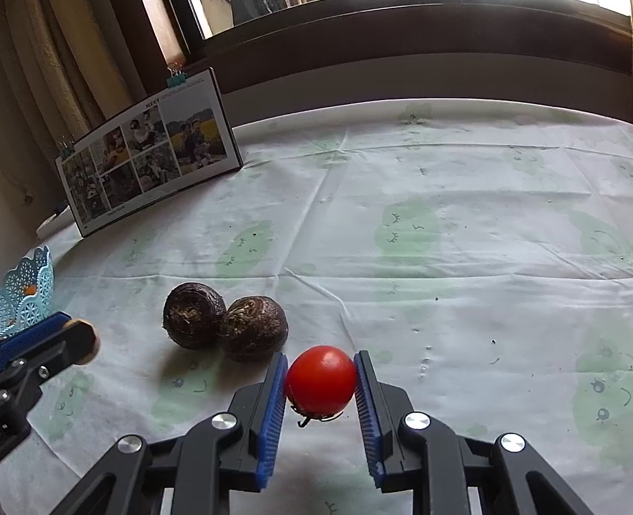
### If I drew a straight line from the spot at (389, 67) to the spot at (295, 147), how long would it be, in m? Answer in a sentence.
As the crow flies, the spot at (389, 67) to the spot at (295, 147) is 0.378 meters.

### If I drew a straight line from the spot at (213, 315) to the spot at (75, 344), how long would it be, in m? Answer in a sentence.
As the crow flies, the spot at (213, 315) to the spot at (75, 344) is 0.083 meters.

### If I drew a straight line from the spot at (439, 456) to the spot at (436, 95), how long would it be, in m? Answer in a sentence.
As the crow flies, the spot at (439, 456) to the spot at (436, 95) is 0.693 meters.

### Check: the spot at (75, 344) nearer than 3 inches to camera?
Nope

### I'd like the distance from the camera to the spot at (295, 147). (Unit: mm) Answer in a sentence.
From the viewpoint of this photo, the spot at (295, 147) is 381 millimeters away.

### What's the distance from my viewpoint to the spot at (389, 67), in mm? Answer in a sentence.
Relative to the camera, the spot at (389, 67) sits at a depth of 576 millimeters.

